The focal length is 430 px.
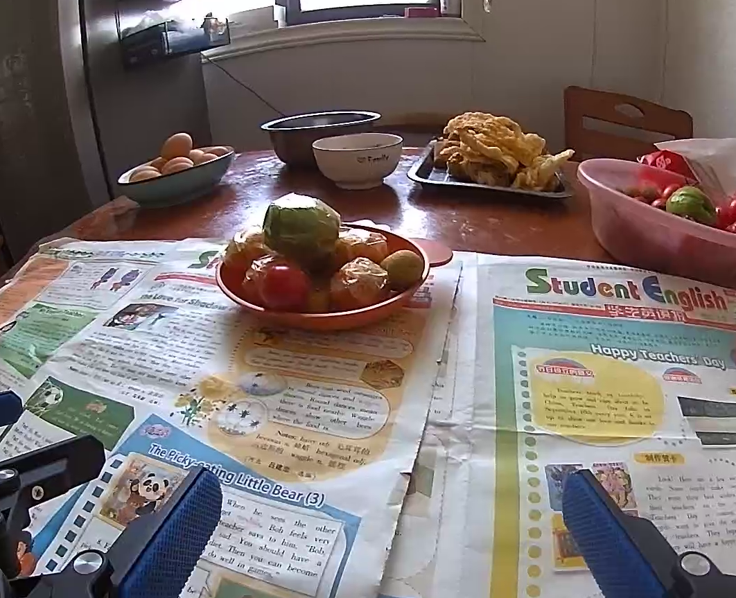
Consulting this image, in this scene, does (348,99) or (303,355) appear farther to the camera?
(348,99)

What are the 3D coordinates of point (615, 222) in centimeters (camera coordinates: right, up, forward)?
(21.3, 7.4, 32.3)

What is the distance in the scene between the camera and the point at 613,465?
0.17 m

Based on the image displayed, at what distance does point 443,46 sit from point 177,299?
47.50 inches

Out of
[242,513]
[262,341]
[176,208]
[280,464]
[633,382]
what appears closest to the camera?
[242,513]

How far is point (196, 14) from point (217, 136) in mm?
489

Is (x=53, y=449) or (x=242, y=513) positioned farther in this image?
(x=242, y=513)

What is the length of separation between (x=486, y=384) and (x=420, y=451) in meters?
0.06

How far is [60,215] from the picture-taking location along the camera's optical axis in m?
0.86

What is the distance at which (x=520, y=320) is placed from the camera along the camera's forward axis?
27.1 cm

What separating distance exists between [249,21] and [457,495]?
58.70 inches

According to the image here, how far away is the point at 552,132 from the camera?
122.2cm

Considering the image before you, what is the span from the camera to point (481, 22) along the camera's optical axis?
3.549 feet

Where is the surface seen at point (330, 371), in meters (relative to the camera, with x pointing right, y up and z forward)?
(-0.022, -0.040, 0.238)

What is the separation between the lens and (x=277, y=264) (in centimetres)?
27.2

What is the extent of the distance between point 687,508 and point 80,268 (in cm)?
55.5

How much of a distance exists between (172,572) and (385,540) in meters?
0.10

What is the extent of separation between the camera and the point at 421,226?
415mm

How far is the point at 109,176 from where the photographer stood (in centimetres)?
87.3

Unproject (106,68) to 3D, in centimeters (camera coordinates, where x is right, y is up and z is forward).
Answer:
(-63.1, 58.0, 77.6)

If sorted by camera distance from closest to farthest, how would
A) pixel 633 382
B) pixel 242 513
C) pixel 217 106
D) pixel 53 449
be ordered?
pixel 53 449, pixel 242 513, pixel 633 382, pixel 217 106

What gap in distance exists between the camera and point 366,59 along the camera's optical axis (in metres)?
1.20

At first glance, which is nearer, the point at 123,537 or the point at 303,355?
the point at 123,537
